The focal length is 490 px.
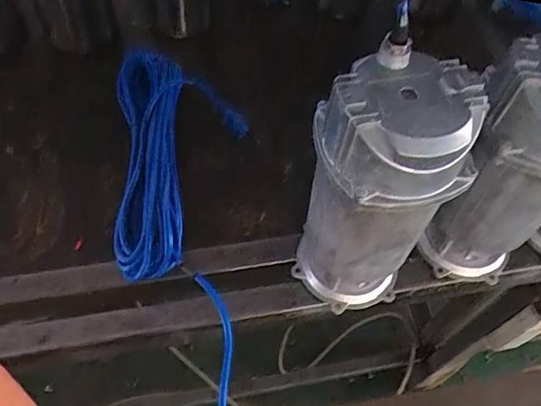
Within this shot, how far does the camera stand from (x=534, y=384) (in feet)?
1.865

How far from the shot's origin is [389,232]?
1.490 ft

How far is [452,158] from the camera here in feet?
1.262

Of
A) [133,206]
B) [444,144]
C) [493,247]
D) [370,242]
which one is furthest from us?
[133,206]

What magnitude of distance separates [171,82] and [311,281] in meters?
0.337

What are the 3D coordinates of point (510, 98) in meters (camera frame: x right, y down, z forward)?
(0.212, -0.092, 0.436)

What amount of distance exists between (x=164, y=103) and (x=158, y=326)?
33.1 cm

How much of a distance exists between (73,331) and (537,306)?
687mm

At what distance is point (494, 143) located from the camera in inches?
18.25

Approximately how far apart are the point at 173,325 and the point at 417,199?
322 millimetres

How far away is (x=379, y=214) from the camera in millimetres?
425

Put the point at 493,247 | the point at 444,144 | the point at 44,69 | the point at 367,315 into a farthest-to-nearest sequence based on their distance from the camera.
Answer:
the point at 367,315
the point at 44,69
the point at 493,247
the point at 444,144

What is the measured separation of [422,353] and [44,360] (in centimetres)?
87.3

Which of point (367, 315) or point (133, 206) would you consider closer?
point (133, 206)

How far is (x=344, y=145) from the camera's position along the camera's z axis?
1.327 ft

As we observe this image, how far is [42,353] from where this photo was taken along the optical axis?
56.9 centimetres

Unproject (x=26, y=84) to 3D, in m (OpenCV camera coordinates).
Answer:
(-0.402, -0.196, 0.814)

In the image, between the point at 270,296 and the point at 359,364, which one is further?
the point at 359,364

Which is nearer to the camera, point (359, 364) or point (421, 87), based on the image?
point (421, 87)

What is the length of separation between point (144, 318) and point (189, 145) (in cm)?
28.3

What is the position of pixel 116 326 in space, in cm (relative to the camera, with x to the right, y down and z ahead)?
(-17.8, 14.2, 56.9)

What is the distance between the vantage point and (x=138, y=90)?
0.688m

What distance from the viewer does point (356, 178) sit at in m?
0.412
